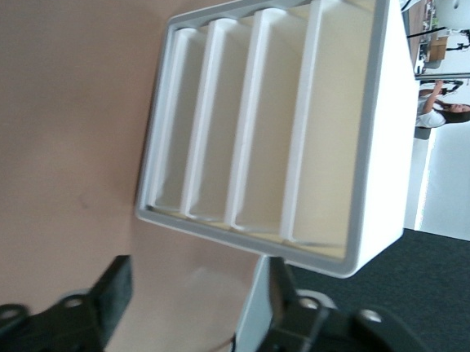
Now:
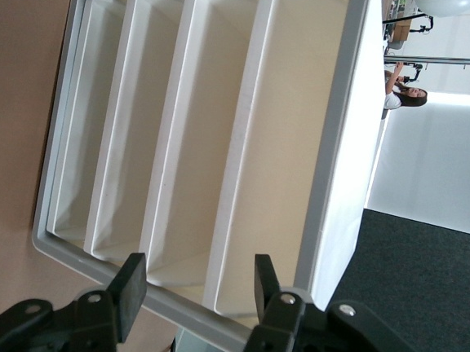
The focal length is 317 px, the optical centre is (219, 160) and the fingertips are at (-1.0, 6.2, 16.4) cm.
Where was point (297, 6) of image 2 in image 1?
[338, 22]
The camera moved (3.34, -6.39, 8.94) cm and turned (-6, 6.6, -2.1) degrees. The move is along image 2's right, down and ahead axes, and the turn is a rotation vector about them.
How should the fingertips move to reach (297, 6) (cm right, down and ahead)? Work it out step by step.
Same point in image 1: (338, 22)
Lens distortion: small, but the shift is too small to rely on once the turn is undone
Estimated depth ~ 23.2 cm
Right of the camera = (x - centre x) * depth / focal length = (297 - 219) * 23.2 / 317 = 5.7 cm
Down from the camera = (y - centre y) * depth / focal length = (6 - 160) * 23.2 / 317 = -11.3 cm
From the fingertips = (right, down, depth) - fingertips = (5.7, -11.3, 23.2) - (-1.0, 6.2, 16.4) = (6.7, -17.5, 6.8) cm
Between the fingers? no
